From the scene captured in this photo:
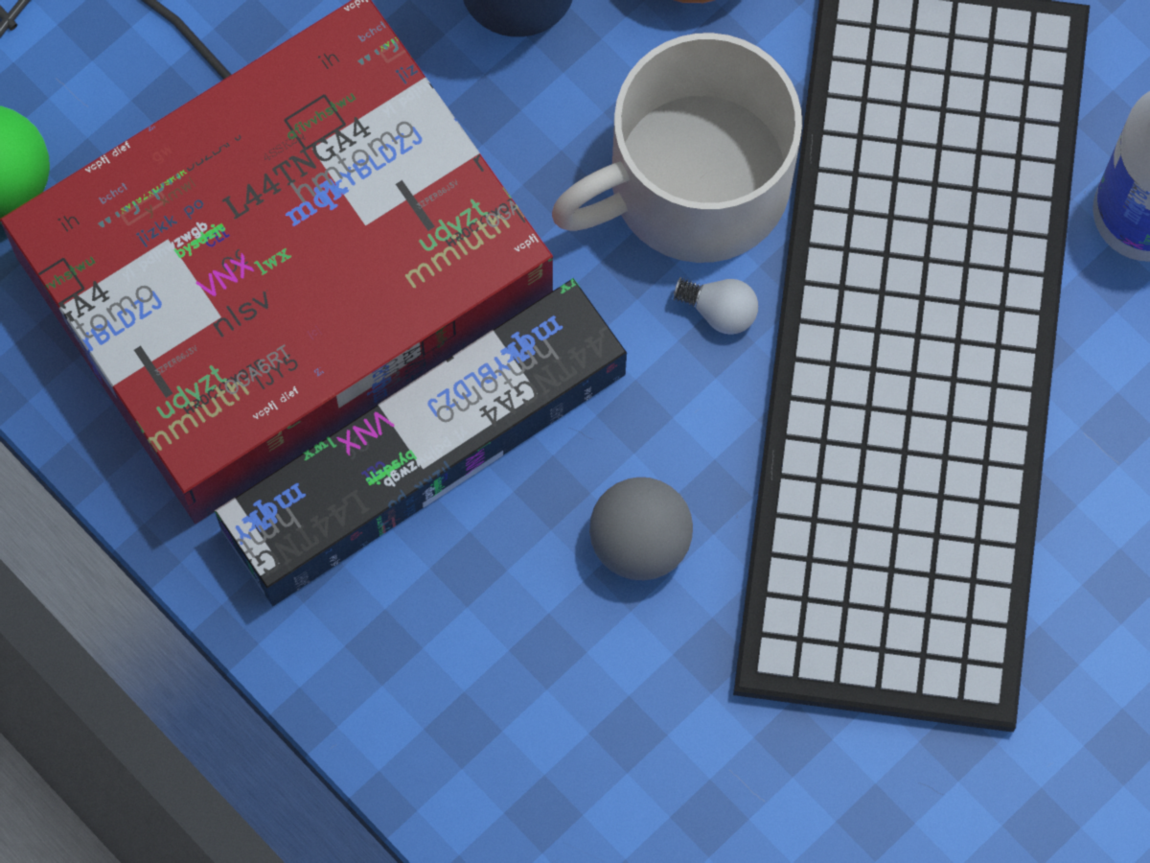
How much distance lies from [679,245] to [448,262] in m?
0.116

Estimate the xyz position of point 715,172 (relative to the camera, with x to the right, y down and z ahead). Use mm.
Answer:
(67, -124, 1778)

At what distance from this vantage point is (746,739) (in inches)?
67.24

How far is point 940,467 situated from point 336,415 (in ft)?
0.923

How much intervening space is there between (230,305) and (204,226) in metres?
0.040

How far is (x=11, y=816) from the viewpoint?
255.6cm

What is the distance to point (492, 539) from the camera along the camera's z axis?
173.3cm

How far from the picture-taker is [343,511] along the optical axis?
169.6 cm

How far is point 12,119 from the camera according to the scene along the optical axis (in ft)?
5.695

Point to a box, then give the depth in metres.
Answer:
[422,441], 1.705 metres

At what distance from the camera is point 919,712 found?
1.699 m

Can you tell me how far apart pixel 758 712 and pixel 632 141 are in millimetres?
284

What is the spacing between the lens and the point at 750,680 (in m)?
1.701

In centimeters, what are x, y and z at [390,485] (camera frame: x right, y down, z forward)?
(-8.4, 2.5, 169.9)

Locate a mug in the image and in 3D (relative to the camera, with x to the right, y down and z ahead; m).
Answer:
(697, 151), at (0.059, -0.135, 1.781)

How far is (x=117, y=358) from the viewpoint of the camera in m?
1.694
